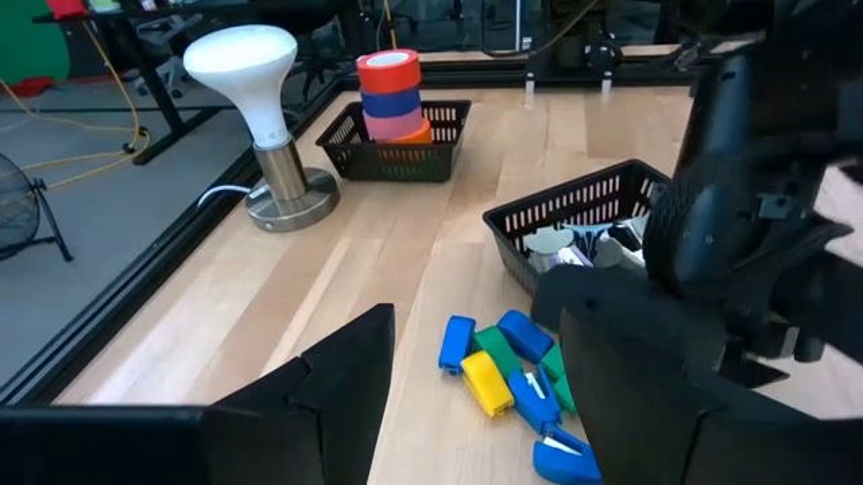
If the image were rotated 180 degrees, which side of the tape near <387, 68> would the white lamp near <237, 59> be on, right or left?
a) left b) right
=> b) right
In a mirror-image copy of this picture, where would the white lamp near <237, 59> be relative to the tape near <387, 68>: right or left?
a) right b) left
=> a) right
